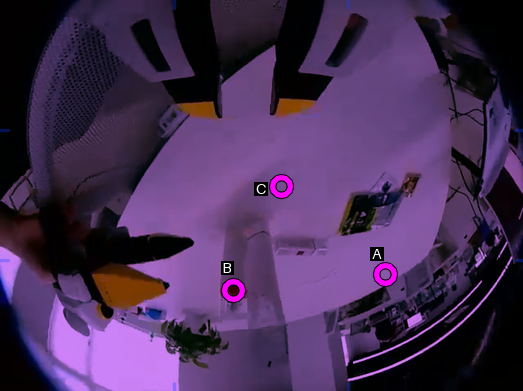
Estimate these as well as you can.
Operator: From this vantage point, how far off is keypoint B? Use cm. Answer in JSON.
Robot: {"result_cm": 22.6}
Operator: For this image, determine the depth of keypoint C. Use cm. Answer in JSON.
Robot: {"result_cm": 26.8}
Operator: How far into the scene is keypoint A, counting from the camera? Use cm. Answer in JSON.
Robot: {"result_cm": 59.3}
